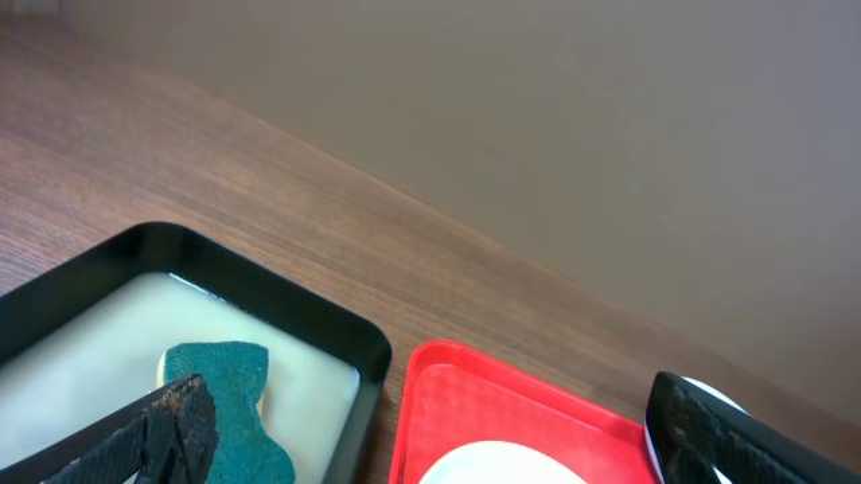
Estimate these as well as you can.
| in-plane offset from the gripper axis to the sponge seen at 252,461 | Left by 8 cm, down by 11 cm. |
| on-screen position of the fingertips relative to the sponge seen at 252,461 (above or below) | Above. |
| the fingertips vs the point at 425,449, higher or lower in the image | Higher. |
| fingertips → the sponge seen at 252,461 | 15 cm. |
